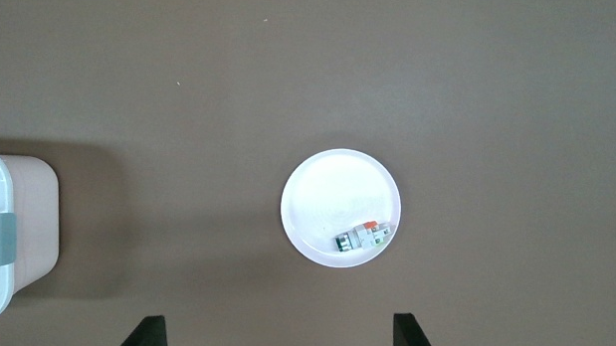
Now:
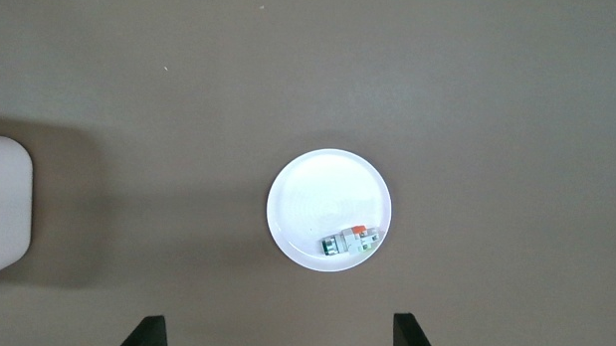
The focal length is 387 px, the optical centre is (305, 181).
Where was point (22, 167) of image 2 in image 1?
[49, 184]
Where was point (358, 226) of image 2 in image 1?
[370, 221]
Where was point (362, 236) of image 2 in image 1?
[374, 230]
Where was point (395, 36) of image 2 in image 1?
[393, 38]
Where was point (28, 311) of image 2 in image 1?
[59, 322]
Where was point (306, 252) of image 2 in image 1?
[320, 249]
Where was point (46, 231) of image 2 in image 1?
[72, 244]
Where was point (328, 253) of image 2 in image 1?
[342, 249]
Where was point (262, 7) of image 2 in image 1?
[265, 20]
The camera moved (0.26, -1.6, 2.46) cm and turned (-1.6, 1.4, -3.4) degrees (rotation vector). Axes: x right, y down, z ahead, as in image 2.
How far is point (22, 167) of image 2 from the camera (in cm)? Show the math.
In image 1: (49, 184)
Lens distortion: small
Without the rotation = (49, 184) rotated by (1.6, -1.4, 3.4) degrees = (36, 157)
Shift in x = 36 - 22 = 14 px
Pixels from centre = 36 - 305 = -269 px
Depth = (focal length · move right - pixels from centre · move ahead) / shift = (387 · 0.26 - (-269) · 2.46) / 14 = (100.62 - (-661.74)) / 14 = 762.36 / 14 = 54.5 cm
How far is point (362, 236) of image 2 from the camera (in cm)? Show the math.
In image 1: (374, 230)
Lens distortion: small
Without the rotation = (374, 230) rotated by (1.6, -1.4, 3.4) degrees = (361, 223)
Shift in y = 223 - 236 = -13 px
Pixels from centre = 223 - 181 = 42 px
Depth = (focal length · move down - pixels from centre · move ahead) / shift = (387 · (-1.6) - 42 · 2.46) / (-13) = (-619.2 - 103.32) / (-13) = -722.52 / (-13) = 55.6 cm
